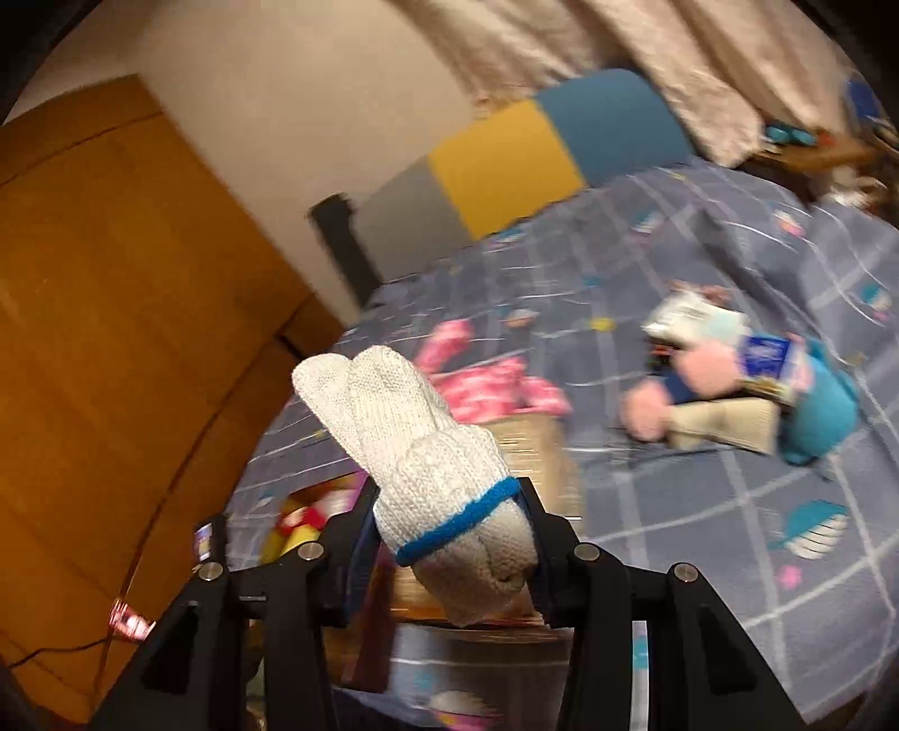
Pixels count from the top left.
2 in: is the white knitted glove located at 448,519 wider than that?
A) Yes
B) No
B)
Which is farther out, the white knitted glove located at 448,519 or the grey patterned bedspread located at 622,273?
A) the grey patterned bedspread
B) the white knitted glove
A)
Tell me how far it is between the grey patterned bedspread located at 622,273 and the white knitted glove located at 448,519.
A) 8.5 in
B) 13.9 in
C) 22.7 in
C)
